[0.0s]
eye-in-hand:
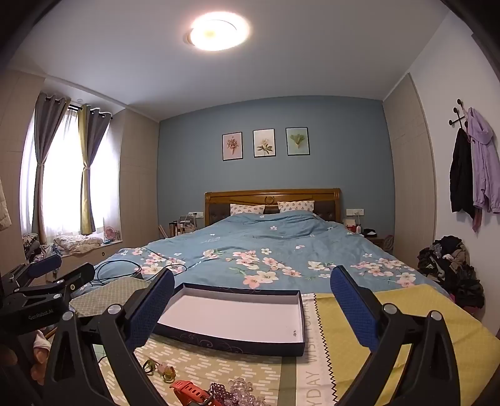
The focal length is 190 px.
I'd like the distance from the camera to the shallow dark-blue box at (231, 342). 0.247 meters.
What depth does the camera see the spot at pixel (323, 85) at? That's 1.925 meters.
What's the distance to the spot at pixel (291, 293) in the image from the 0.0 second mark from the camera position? Somewhere near 0.408 meters.
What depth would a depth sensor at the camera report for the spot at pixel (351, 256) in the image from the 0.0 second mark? 0.952 meters.
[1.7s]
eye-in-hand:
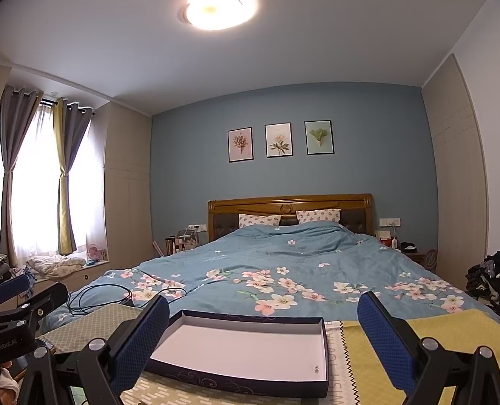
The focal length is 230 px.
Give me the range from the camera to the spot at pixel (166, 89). Estimated at 2.412 meters.
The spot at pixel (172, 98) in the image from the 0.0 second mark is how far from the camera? The spot at pixel (172, 98) in the image from the 0.0 second mark sits about 2.122 meters away.
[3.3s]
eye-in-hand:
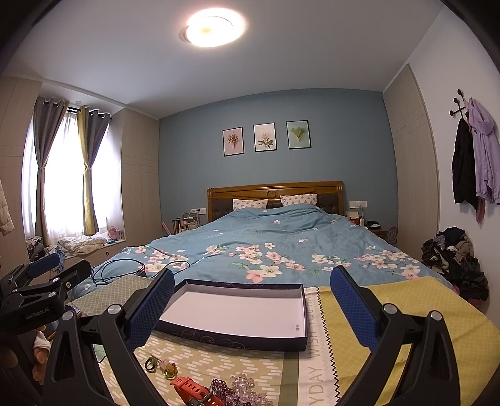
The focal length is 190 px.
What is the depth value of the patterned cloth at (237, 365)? 0.214 meters.
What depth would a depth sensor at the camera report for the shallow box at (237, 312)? About 0.357 meters from the camera.
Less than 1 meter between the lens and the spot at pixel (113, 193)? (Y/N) N.
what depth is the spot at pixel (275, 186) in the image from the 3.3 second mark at I'd say 2.388 meters.
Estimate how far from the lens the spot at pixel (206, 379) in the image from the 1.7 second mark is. Estimated at 0.234 meters.
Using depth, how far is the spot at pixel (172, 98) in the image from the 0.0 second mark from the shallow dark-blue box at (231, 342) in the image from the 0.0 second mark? Approximately 2.823 meters.
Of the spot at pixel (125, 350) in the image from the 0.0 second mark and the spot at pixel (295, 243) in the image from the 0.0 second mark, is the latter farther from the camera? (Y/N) Y.
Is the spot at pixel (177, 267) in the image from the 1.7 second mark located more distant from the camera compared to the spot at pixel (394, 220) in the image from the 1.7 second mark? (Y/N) N.
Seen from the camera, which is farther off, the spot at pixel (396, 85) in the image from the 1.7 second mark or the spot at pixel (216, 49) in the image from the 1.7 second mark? The spot at pixel (396, 85) in the image from the 1.7 second mark.
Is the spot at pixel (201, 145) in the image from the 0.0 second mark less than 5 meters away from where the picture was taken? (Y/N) Y.
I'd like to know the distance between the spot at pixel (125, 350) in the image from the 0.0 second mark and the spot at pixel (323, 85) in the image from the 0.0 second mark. That's roughly 2.743 meters.
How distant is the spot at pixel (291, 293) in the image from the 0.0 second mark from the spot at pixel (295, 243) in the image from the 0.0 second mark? Just about 0.947 meters.
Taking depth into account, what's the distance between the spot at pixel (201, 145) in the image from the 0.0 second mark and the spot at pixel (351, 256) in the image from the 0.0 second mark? Best guess: 2.496 meters.
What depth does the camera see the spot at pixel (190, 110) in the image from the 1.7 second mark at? 2.890 meters from the camera.
